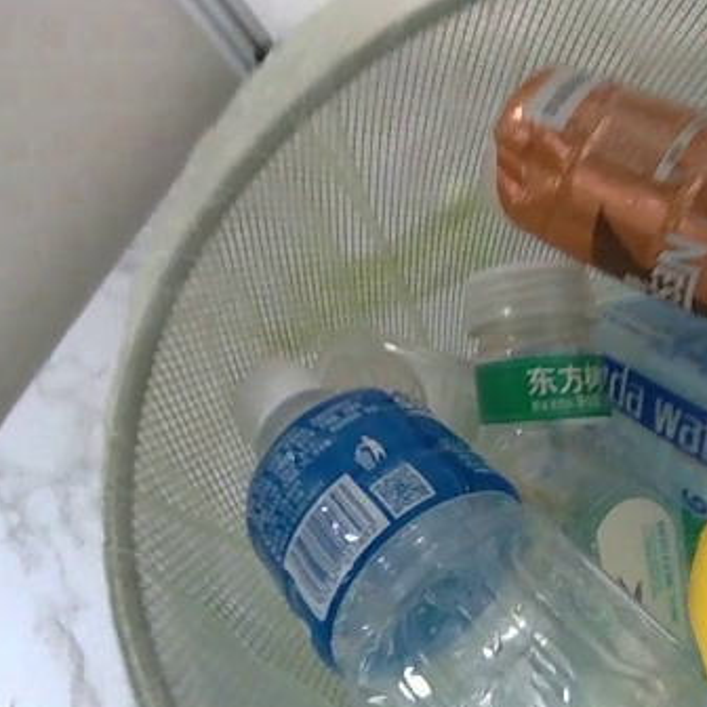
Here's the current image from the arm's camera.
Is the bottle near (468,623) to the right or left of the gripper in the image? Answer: right
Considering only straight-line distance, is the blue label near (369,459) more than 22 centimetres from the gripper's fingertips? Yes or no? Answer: no
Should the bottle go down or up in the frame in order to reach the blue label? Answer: up
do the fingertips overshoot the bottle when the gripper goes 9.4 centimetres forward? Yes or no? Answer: yes
